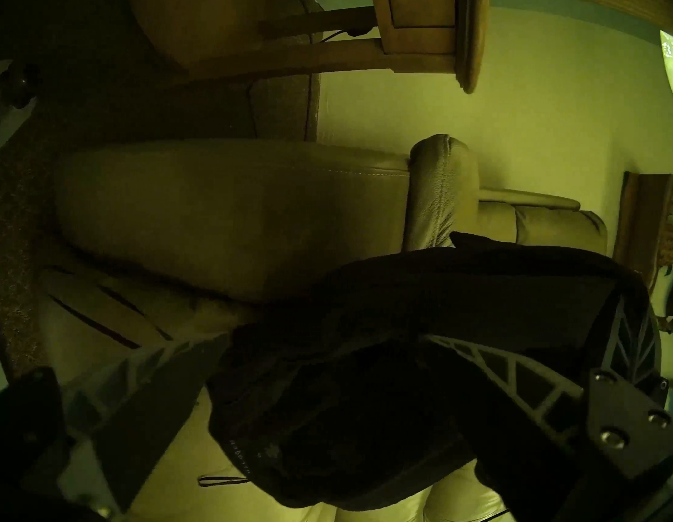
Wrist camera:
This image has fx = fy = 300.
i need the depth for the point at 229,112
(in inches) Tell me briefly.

The camera is 31.5 inches from the point at 229,112.

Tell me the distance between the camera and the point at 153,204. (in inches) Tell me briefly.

It's 10.1 inches away.

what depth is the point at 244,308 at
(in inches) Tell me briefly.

The point at 244,308 sits about 10.2 inches away.

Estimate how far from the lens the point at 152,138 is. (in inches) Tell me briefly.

Looks like 23.1 inches.

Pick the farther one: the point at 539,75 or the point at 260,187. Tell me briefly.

The more distant is the point at 539,75.

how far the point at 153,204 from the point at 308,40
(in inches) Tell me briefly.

They're about 48.9 inches apart.

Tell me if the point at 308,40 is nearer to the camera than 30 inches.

no

